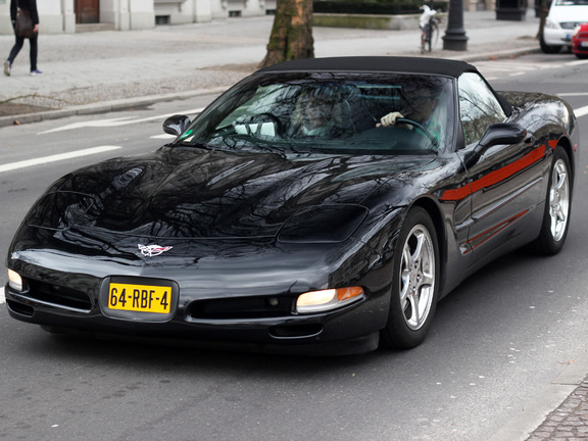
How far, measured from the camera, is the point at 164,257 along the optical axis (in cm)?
493

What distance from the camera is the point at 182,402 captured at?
473cm

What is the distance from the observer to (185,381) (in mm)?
5013

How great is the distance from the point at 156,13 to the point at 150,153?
31.3m

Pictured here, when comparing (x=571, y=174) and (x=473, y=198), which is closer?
(x=473, y=198)

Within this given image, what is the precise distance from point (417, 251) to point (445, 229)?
31 cm

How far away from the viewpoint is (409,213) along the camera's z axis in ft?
17.6

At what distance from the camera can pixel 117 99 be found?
18375mm

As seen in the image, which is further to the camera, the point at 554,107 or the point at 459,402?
the point at 554,107

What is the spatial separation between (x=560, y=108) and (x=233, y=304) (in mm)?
3973

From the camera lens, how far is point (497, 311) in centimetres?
633

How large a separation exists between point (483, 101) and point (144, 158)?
223 centimetres

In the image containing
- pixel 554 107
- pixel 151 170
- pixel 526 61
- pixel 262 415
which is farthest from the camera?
pixel 526 61

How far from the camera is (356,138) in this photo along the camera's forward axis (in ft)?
20.2

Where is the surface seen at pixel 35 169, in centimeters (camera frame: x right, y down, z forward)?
(-277, -54, 1177)

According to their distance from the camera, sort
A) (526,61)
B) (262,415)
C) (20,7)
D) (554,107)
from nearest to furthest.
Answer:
(262,415) → (554,107) → (20,7) → (526,61)

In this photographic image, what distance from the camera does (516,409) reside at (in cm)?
470

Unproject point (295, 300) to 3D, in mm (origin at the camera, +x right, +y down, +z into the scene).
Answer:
(7, 355, 4871)

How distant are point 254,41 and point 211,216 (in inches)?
1027

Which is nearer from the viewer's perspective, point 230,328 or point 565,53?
point 230,328

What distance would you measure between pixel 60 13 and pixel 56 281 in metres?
27.5

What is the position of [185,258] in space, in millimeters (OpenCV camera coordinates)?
(-486, 171, 4919)

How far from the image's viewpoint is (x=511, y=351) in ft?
18.3
